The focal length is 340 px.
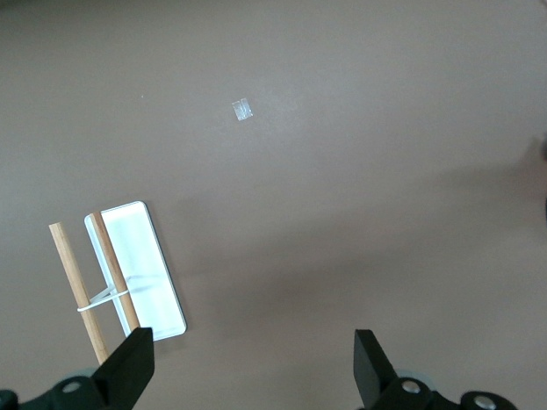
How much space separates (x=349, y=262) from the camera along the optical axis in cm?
56.9

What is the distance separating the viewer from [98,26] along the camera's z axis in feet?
1.770

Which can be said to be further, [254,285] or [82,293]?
[254,285]

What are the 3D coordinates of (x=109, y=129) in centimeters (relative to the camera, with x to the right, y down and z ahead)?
(-26.9, -12.4, 55.7)

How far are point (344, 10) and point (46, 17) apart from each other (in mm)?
471

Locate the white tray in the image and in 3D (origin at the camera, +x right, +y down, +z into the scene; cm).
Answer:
(138, 256), at (-22.9, 8.8, 57.6)

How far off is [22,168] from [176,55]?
0.321m

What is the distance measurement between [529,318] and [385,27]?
0.538 meters

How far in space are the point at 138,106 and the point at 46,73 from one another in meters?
0.157

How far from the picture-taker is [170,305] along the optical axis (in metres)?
0.584

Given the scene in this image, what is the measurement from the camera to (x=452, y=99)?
1.750ft

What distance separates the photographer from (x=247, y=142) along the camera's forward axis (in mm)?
552

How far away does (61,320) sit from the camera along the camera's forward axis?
0.598 metres

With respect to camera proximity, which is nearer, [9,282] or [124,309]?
[124,309]

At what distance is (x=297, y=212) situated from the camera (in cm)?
56.2

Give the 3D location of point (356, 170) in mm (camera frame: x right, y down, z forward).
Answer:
(135, -55, 551)

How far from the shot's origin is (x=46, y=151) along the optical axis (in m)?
0.565

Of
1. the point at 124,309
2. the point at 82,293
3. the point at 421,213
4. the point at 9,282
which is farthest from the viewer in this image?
the point at 9,282
